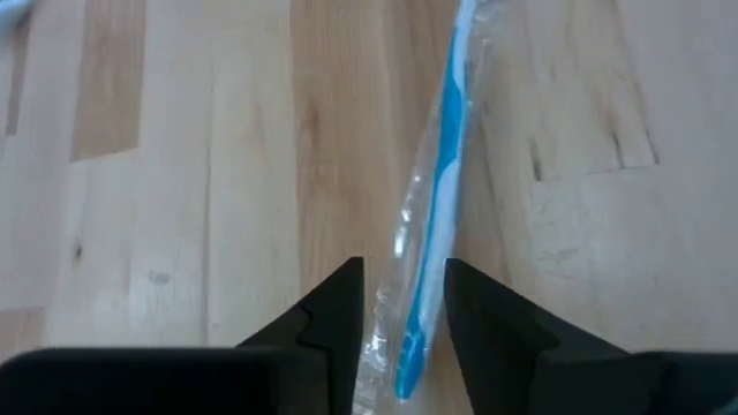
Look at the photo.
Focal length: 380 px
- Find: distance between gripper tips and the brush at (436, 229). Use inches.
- Approximately 1.1 in.
